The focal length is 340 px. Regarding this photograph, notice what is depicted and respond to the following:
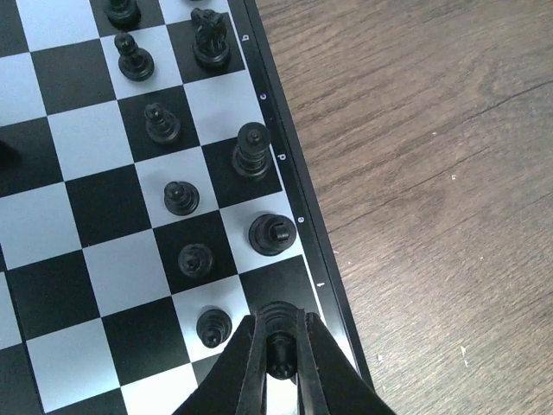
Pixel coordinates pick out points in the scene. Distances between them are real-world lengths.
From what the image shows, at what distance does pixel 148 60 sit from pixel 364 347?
17.9 centimetres

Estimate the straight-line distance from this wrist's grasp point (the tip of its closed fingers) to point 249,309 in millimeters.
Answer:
65

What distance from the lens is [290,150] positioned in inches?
6.58

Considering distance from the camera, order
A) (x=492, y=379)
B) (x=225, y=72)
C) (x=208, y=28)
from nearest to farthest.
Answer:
(x=208, y=28) < (x=225, y=72) < (x=492, y=379)

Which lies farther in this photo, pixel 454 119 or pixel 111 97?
pixel 454 119

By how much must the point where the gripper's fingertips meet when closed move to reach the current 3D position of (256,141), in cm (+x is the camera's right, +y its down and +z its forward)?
(-0.9, -6.0, 3.1)

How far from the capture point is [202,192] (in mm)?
160

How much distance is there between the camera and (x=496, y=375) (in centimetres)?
18.8

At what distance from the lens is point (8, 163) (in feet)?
0.491

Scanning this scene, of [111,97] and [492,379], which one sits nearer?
[111,97]

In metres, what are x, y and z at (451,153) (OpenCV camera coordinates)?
(0.100, -0.033, 0.196)

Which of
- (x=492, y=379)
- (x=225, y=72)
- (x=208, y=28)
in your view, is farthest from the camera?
(x=492, y=379)

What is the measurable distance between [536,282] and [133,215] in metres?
0.224

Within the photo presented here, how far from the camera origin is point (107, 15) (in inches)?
6.20

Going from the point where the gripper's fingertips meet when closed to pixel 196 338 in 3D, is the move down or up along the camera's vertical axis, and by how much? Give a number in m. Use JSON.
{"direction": "down", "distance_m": 0.024}

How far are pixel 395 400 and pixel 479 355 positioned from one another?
0.180 feet

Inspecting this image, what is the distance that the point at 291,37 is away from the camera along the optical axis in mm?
190

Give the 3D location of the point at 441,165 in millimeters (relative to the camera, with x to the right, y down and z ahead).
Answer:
(93, -26, 195)

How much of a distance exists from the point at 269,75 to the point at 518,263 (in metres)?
0.177

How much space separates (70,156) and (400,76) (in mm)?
180

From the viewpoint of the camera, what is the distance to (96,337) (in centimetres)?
14.8

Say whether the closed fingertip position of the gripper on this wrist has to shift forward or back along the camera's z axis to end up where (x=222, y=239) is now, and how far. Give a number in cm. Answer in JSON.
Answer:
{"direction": "forward", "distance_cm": 6.4}

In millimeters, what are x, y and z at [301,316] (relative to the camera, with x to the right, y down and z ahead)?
(6, 27, 87)

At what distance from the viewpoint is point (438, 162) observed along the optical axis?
0.195 metres

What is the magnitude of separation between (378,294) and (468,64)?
5.84 inches

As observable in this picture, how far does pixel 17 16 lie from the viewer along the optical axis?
0.156 m

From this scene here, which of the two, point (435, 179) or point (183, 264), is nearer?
point (183, 264)
